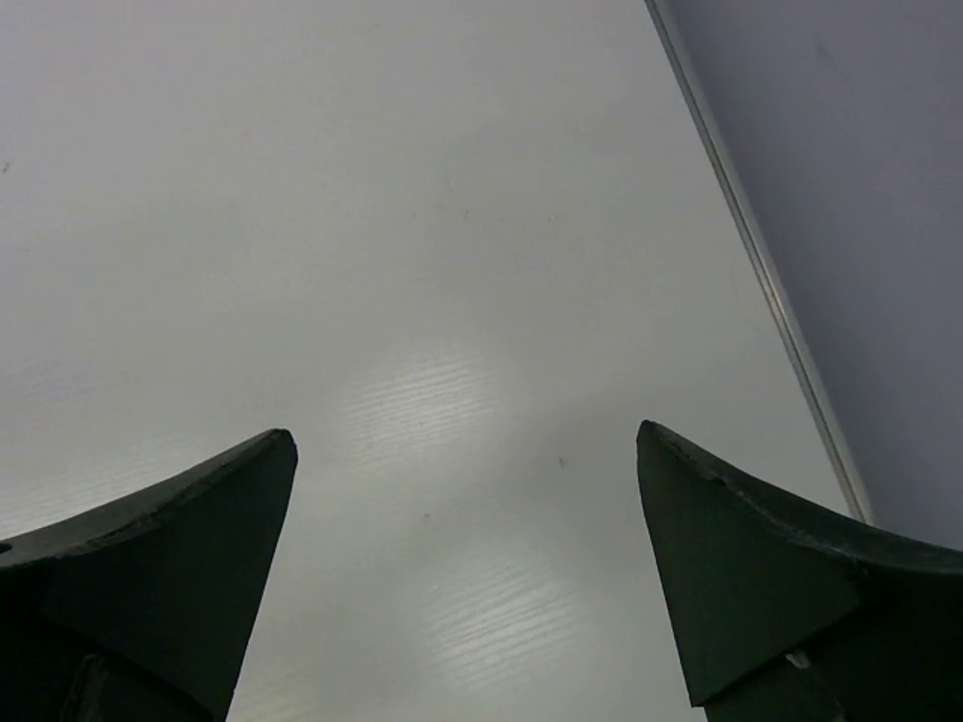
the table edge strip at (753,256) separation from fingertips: 37.7 cm
